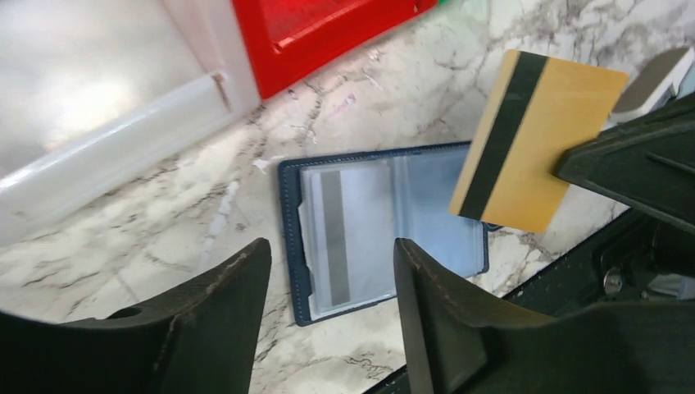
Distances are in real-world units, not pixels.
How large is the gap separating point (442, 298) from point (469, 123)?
0.687 ft

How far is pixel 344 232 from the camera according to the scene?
227mm

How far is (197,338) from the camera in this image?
0.242 ft

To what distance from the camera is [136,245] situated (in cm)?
18.4

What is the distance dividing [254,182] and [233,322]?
11.8 centimetres

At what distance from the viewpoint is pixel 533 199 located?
0.588 feet

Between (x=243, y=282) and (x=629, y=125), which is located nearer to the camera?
(x=243, y=282)

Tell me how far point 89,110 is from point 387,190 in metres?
0.168

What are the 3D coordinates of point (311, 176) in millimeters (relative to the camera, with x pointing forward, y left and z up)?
(212, 24, 14)

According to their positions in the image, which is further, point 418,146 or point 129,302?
point 418,146

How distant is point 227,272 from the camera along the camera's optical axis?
0.335 ft

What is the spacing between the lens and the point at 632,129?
0.158m

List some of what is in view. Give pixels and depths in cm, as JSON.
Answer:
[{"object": "marbled desk", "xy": [148, 238], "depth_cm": 18.6}, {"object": "smooth marble-patterned tabletop", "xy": [124, 247], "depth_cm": 18.2}, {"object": "glossy red plastic bin", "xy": [328, 34], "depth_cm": 17.0}, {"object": "glossy black-striped gold card", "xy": [537, 139], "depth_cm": 16.6}, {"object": "navy stitched card holder", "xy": [369, 222], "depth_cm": 23.6}]

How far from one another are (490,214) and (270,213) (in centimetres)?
12.3

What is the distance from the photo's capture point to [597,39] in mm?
314

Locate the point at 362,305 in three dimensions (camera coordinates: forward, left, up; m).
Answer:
(0.240, -0.008, -0.071)

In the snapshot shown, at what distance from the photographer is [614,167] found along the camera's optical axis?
0.160m

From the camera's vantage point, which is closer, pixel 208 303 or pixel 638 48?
pixel 208 303
